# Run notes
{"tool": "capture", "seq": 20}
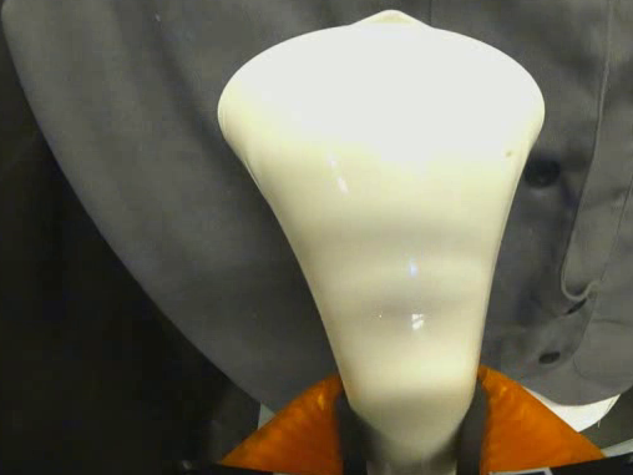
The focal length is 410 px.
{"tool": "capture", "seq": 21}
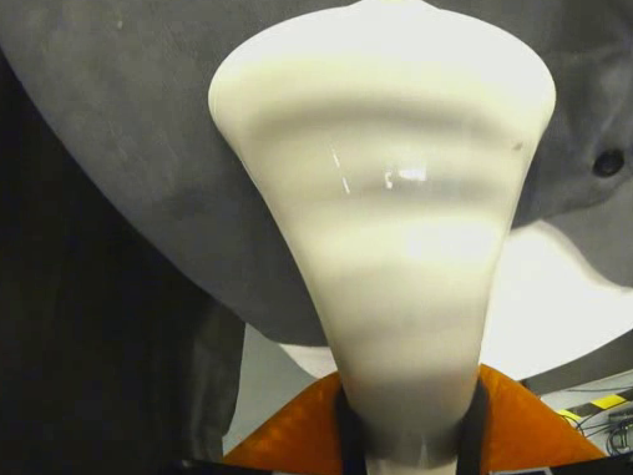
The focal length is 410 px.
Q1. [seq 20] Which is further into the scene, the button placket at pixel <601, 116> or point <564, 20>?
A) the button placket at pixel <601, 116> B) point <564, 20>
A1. A

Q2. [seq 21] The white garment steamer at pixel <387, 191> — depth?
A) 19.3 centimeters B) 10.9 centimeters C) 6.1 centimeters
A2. B

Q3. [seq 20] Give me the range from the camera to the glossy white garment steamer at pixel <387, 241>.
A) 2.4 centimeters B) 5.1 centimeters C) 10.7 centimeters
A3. C

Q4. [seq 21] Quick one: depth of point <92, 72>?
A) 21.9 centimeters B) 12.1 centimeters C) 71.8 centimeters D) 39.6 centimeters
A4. B

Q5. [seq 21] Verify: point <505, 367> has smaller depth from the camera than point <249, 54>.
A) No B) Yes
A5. A

